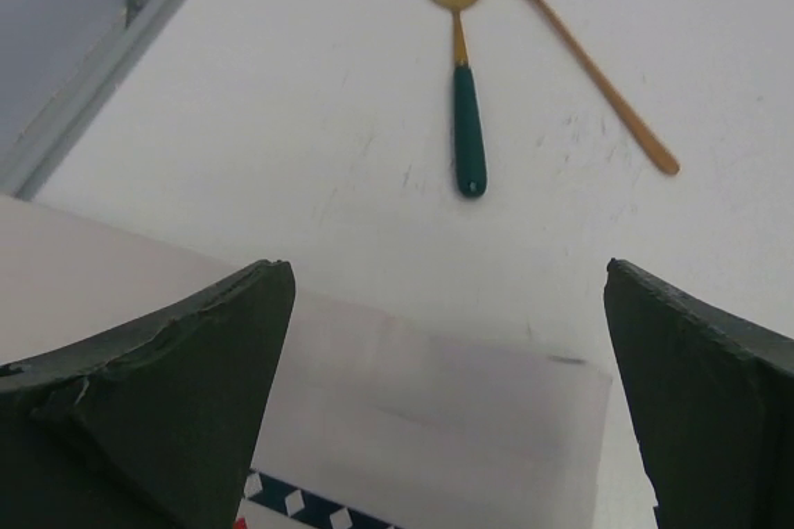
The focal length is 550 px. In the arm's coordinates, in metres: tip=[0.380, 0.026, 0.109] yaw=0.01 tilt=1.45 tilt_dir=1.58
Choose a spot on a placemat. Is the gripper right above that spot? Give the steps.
Placemat: pixel (444, 425)
Going straight down, the gripper lands at: (431, 368)
Gap right in the image ≈ 0.006 m
Gap up in the image ≈ -0.022 m
Image right, in the arm's axes = (cos(yaw), sin(yaw)) = (cos(0.01), sin(0.01)) = (1.000, 0.010)
Image up, in the arm's axes = (-sin(yaw), cos(yaw)) = (-0.010, 1.000)
Move = gap right * image right + gap up * image up = 0.006 * (1.000, 0.010) + (-0.022) * (-0.010, 1.000) = (0.006, -0.022) m
Target = tip + move = (0.380, 0.026) + (0.006, -0.022) = (0.386, 0.004) m
Length of the move = sqrt(0.006^2 + (-0.022)^2) = 0.023 m
Lined up (within 0.02 m)? 0.023 >= 0.02, so no
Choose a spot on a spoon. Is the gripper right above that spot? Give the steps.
Spoon: pixel (460, 78)
Going straight down, the gripper lands at: (431, 368)
Gap right in the image ≈ 0.011 m
Gap up in the image ≈ 0.157 m
Image right, in the arm's axes = (cos(yaw), sin(yaw)) = (cos(0.01), sin(0.01)) = (1.000, 0.010)
Image up, in the arm's axes = (-sin(yaw), cos(yaw)) = (-0.010, 1.000)
Move = gap right * image right + gap up * image up = 0.011 * (1.000, 0.010) + 0.157 * (-0.010, 1.000) = (0.009, 0.157) m
Target = tip + move = (0.380, 0.026) + (0.009, 0.157) = (0.389, 0.183) m
Length of the move = sqrt(0.009^2 + 0.157^2) = 0.157 m
Lined up (within 0.02 m)? 0.157 >= 0.02, so no
